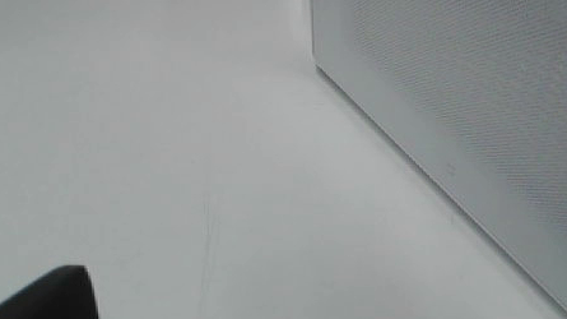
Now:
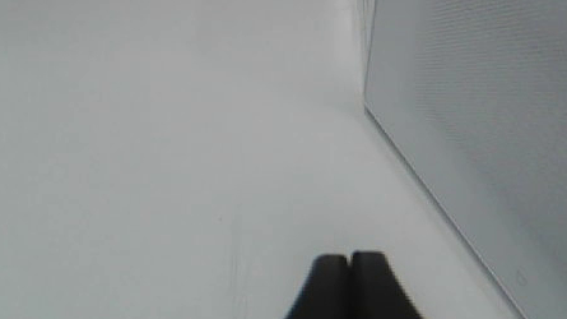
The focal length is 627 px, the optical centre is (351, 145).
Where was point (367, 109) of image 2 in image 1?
[318, 67]
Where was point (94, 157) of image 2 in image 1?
[79, 124]
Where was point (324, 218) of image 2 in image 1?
[285, 155]
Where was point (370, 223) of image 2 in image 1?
[325, 155]
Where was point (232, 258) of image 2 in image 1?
[205, 191]
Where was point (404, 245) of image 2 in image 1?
[356, 169]
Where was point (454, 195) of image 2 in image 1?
[394, 119]
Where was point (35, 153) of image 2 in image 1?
[25, 125]
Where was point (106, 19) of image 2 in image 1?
[84, 20]
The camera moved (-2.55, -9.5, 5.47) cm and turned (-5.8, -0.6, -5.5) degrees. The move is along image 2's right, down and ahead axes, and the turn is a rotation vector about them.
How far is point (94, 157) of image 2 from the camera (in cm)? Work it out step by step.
Match in image 1: (79, 124)
Lens distortion: small
With the camera's turn undone = (79, 124) rotated by (5.8, 0.6, 5.5) degrees = (90, 34)
Parallax in y = 34 - 157 = -123 px
Pixels from centre = 34 - 145 = -111 px
Depth = (focal length * move down - pixels from centre * move ahead) / parallax = (627 * (-9.5) - (-111) * 5.47) / (-123) = (-5956.5 - (-607.17)) / (-123) = -5349.33 / (-123) = 43.5 cm
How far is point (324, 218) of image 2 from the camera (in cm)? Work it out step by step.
Match in image 1: (285, 155)
Lens distortion: small
With the camera's turn undone = (285, 155) rotated by (5.8, 0.6, 5.5) degrees = (294, 85)
Parallax in y = 85 - 218 = -133 px
Pixels from centre = 85 - 145 = -60 px
Depth = (focal length * move down - pixels from centre * move ahead) / parallax = (627 * (-9.5) - (-60) * 5.47) / (-133) = (-5956.5 - (-328.2)) / (-133) = -5628.3 / (-133) = 42.3 cm
